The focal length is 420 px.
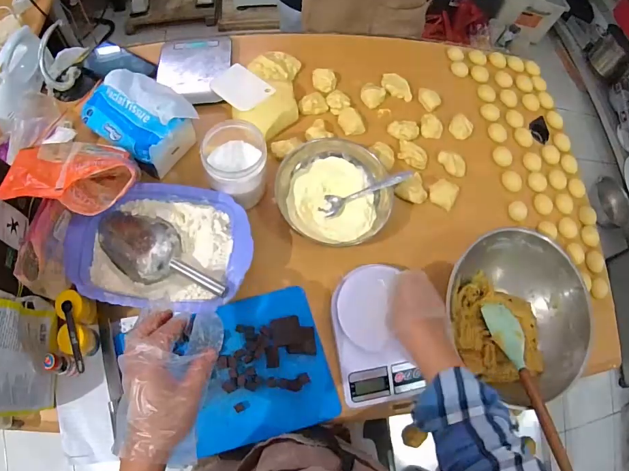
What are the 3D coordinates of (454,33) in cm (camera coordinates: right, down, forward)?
(67.0, -98.4, 176.7)

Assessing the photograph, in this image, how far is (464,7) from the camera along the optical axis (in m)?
1.649

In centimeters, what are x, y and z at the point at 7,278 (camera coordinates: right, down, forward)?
(-41.6, 4.7, 45.5)

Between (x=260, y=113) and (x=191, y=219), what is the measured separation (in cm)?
22.2

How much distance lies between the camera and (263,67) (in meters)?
0.717

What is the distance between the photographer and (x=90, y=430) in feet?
1.614

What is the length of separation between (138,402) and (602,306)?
2.577 ft

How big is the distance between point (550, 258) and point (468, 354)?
0.704 ft

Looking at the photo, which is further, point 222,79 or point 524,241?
point 222,79

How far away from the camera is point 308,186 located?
0.642 metres

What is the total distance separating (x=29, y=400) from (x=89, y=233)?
10.15 inches

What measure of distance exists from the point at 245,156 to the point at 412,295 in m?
0.318

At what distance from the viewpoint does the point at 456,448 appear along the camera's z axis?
357mm

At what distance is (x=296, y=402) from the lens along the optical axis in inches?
21.64

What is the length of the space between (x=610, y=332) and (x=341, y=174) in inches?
23.92

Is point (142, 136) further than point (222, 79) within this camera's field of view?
No

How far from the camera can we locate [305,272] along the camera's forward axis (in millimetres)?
627

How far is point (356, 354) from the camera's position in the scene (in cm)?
56.9

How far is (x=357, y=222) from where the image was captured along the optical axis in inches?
24.45

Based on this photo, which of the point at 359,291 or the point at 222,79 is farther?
the point at 222,79

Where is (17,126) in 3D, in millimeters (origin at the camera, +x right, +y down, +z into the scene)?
(-510, -207, 577)
